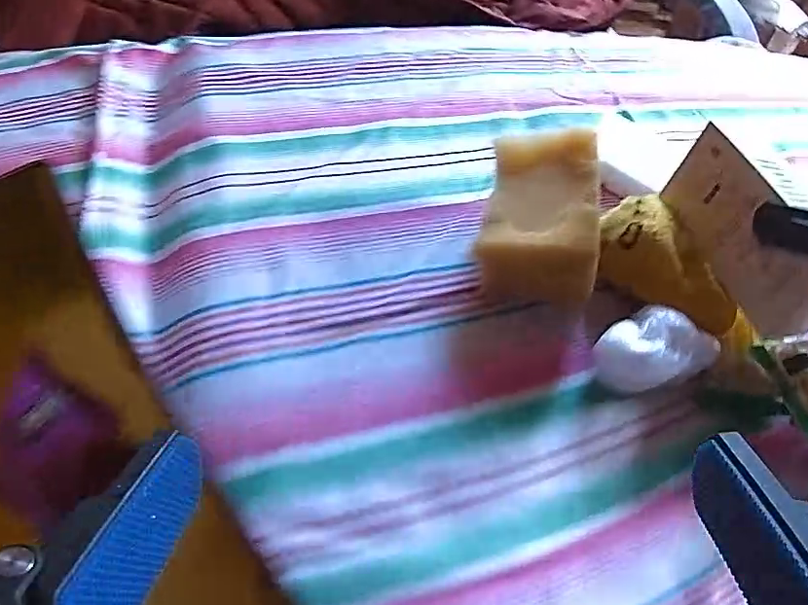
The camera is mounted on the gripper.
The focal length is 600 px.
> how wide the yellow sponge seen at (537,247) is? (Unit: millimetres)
I'd put it at 52 millimetres.
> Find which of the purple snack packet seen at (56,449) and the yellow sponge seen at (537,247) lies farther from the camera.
That would be the yellow sponge.
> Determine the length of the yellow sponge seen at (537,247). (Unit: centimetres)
close to 8.0 centimetres
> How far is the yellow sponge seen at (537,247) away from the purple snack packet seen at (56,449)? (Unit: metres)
I get 0.204 metres.
